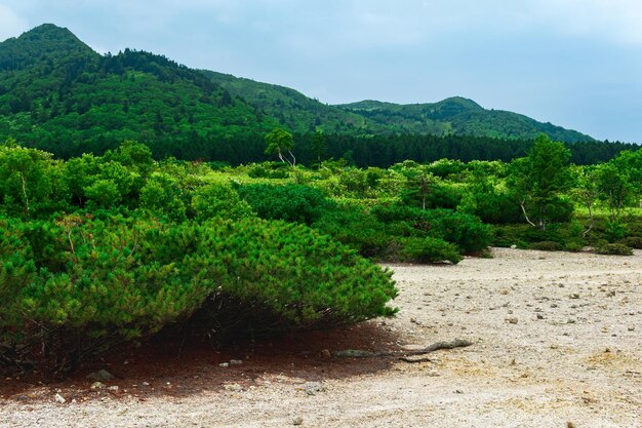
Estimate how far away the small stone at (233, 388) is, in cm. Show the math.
Endpoints: (223, 387), (242, 387)
Real size ≈ 14.8 cm
Apparent size = 242 − 223 = 19 px
Focal length ≈ 640 px
Distance = focal length × real size / apparent size = 640 × 14.8 / 19 = 498.5 cm
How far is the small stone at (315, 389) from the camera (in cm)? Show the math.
Endpoints: (303, 388), (325, 388)
Real size ≈ 17.4 cm
Apparent size = 325 − 303 = 22 px
Distance = focal length × real size / apparent size = 640 × 17.4 / 22 = 506.2 cm
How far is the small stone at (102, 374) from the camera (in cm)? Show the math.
Endpoints: (86, 376), (114, 376)
Real size ≈ 21.8 cm
Apparent size = 114 − 86 = 28 px
Distance = focal length × real size / apparent size = 640 × 21.8 / 28 = 498.3 cm
